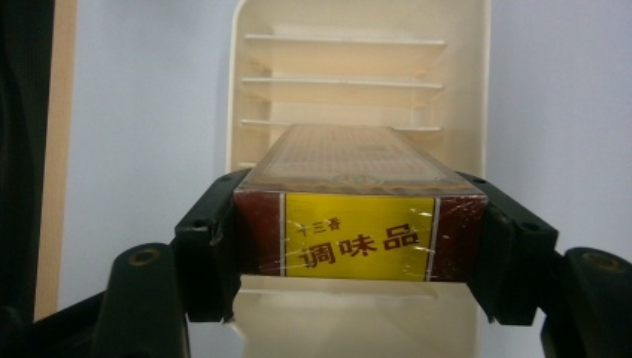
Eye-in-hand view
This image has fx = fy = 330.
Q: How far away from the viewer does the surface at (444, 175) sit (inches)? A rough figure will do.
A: 4 in.
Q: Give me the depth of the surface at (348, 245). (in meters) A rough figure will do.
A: 0.08 m.
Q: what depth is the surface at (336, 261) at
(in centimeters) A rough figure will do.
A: 8 cm.
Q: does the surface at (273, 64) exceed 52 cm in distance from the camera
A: No.
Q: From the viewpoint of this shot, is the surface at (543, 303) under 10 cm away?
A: Yes.
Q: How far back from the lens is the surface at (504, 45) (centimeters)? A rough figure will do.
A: 26 cm.
